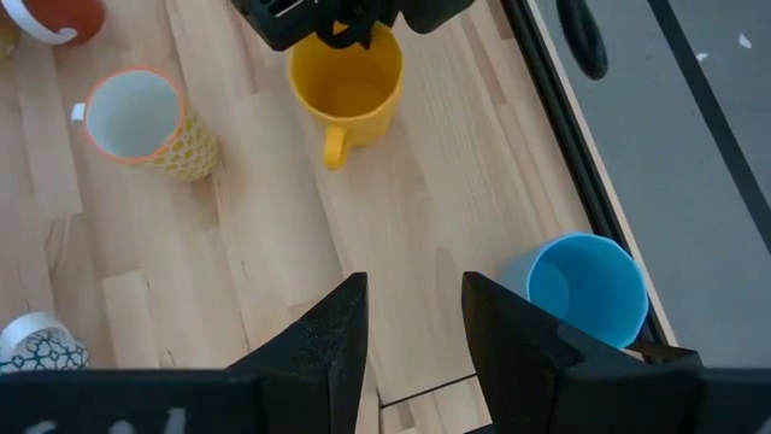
Question: After turning the picture upside down, would the light-blue cup @ (576,276) end up nearer the bottom edge than the orange-yellow mug @ (346,80)?
Answer: No.

Question: Would the claim 'the orange-yellow mug @ (346,80) sits to the left of the light-blue cup @ (576,276) from the camera's view' be a mistake?
Answer: No.

Question: If you cut out the orange-yellow mug @ (346,80) and the light-blue cup @ (576,276) and pasted them in a row keeping their left-to-right order, which would be leftmost, the light-blue cup @ (576,276) or the orange-yellow mug @ (346,80)?
Answer: The orange-yellow mug.

Question: Suppose a check flags an error unless the teal coffee mug @ (41,347) sits left of the gripper from the camera's view. Would the check pass?
Answer: Yes.

Question: If this photo were mirrored side-to-side, on which side of centre would the teal coffee mug @ (41,347) be: right or left?
Answer: Right.

